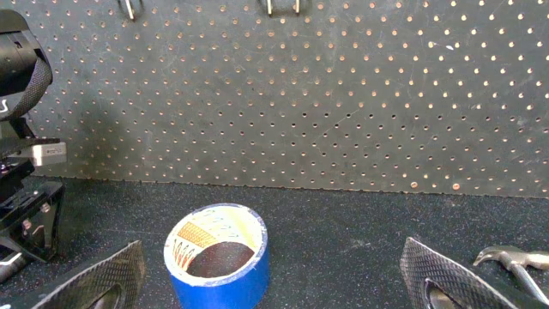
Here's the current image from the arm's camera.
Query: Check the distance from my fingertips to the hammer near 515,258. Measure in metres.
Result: ~0.282 m
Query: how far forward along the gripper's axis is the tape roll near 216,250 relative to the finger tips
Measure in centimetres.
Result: ~13.6 cm
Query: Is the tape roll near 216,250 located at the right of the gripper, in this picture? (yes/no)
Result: no
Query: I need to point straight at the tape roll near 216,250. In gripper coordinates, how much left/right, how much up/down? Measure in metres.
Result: left: 0.061 m and down: 0.149 m
